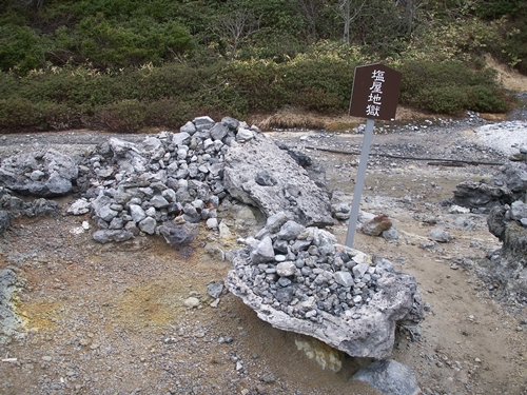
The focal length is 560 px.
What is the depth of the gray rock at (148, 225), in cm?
530.0
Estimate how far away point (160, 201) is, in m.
5.980
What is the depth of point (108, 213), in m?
5.425
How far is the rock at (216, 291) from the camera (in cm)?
385.0
